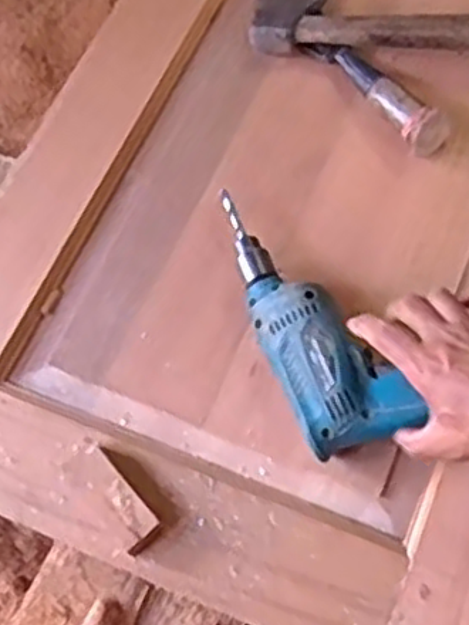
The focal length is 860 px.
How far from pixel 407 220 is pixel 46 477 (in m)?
0.400

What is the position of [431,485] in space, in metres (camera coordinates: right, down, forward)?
(0.165, 0.144, 0.714)

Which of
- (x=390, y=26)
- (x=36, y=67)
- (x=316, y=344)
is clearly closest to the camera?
(x=316, y=344)

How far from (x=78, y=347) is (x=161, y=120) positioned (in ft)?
0.848

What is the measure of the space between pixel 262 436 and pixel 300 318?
112mm

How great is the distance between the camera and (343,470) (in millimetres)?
740

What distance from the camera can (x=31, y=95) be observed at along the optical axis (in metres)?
1.050

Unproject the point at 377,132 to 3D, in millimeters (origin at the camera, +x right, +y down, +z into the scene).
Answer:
(143, -180, 847)

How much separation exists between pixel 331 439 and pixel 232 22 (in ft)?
1.651

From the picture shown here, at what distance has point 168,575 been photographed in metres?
0.719

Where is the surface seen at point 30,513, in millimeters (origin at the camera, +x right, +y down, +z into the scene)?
(-170, 169, 763)

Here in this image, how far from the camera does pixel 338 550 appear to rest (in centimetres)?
70.4

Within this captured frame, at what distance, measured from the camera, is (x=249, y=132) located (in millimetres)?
881

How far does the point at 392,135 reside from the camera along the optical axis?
843 millimetres

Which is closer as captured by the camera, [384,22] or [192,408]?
[192,408]

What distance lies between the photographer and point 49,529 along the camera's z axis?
759 millimetres

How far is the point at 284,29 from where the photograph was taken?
887 mm

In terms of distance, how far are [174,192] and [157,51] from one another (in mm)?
162

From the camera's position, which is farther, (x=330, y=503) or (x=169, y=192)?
(x=169, y=192)

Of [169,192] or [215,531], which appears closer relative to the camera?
[215,531]

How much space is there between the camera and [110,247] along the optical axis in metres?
0.861

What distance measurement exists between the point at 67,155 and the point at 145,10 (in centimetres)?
19.2

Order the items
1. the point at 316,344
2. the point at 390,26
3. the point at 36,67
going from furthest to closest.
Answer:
the point at 36,67, the point at 390,26, the point at 316,344
